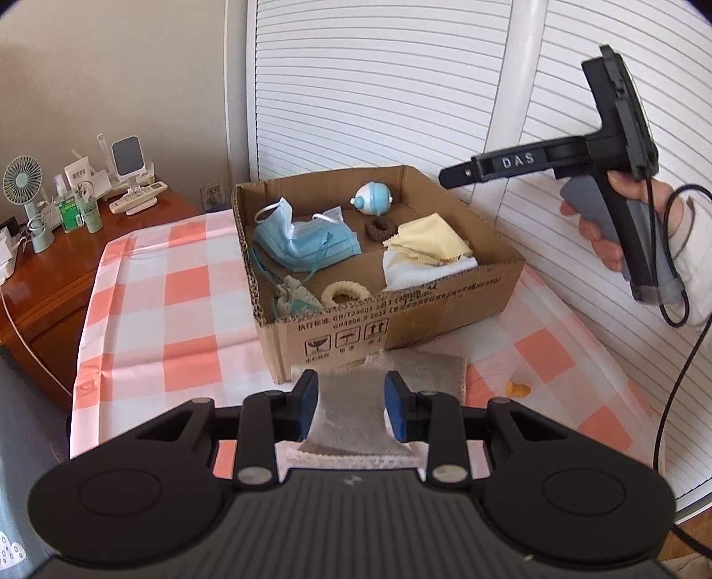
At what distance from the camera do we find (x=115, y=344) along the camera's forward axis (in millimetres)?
275

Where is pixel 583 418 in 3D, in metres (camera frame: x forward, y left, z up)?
(0.247, -0.223, -0.115)

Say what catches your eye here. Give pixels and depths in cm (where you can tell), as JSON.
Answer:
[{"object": "pale green pouch", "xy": [294, 301], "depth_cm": 29.0}, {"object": "yellow cloth", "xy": [430, 243], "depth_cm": 36.4}, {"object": "cream hair tie", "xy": [345, 292]}, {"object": "checked tablecloth", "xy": [178, 312], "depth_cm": 31.9}, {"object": "brown hair tie", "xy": [381, 228]}, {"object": "cardboard box", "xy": [445, 312], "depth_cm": 28.9}]

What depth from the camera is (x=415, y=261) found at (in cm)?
34.2

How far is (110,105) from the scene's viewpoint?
0.579m

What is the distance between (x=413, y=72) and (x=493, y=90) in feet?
0.521

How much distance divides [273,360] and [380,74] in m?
0.582

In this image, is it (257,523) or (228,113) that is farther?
(228,113)

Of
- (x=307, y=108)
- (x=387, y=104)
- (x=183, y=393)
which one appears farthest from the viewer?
(x=307, y=108)

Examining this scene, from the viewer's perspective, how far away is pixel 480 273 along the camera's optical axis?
27.2 centimetres

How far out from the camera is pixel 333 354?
0.872 ft

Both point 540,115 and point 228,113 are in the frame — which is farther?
point 228,113

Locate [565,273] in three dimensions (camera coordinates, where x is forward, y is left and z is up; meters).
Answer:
(0.452, -0.343, 0.041)

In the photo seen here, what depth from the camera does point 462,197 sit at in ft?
1.857

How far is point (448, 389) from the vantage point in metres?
0.262

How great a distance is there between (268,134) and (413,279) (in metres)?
0.796

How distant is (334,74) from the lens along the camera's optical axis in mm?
609

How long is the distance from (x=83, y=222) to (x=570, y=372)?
88.2cm
